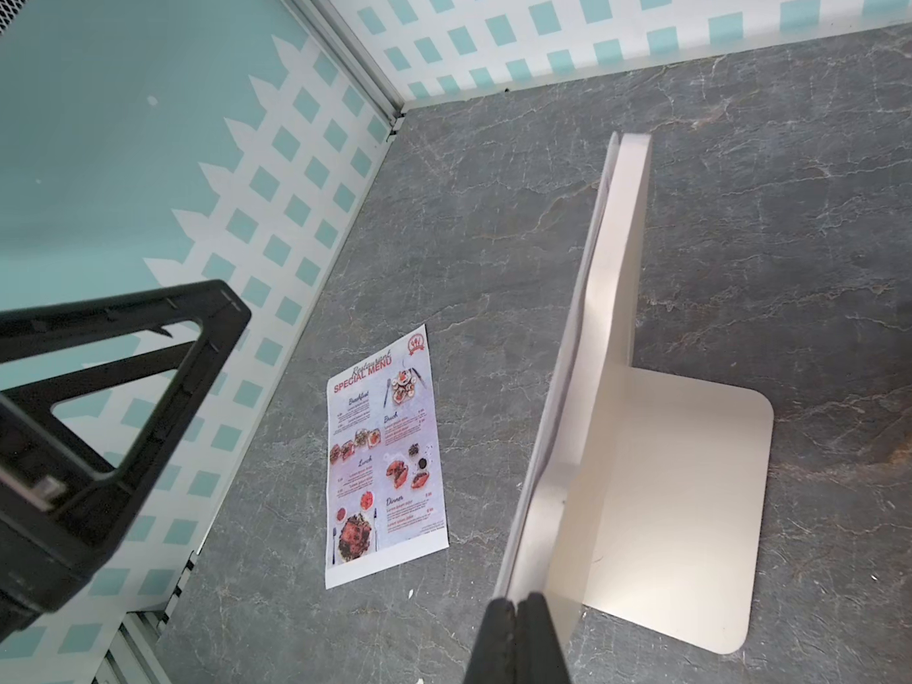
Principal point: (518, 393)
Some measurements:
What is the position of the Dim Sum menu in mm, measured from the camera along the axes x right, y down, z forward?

(-117, 107, 406)

